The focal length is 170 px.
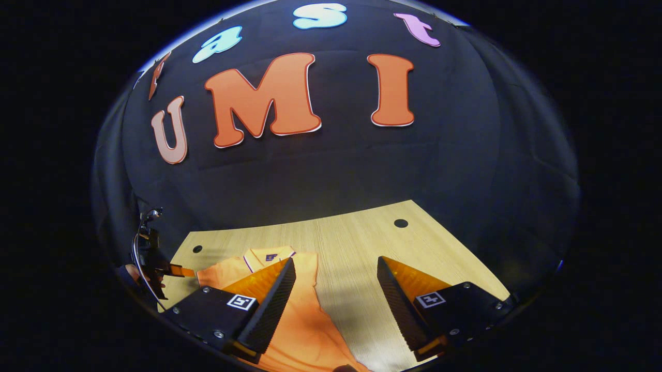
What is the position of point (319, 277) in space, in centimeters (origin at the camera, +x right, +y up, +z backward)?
(-2.9, -24.9, -36.9)

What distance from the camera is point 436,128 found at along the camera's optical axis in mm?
466

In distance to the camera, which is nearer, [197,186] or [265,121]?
[265,121]

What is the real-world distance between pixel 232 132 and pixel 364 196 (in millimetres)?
510

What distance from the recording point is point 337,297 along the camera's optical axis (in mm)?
303

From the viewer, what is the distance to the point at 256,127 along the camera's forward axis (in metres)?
0.405

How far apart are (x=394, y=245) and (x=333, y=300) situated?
0.255m

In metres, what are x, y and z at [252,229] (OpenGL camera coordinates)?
(-0.317, -0.173, -0.596)

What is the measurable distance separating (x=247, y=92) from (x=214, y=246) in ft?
1.988

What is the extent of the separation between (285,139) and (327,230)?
368 millimetres

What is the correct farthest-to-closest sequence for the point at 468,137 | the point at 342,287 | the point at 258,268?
the point at 468,137, the point at 258,268, the point at 342,287

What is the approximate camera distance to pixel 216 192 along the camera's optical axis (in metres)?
0.504

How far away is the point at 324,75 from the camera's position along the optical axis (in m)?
0.346

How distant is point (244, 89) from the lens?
331 mm

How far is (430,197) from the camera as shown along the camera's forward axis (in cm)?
64.7

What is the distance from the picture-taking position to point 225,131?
392mm

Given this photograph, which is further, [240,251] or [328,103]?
[240,251]
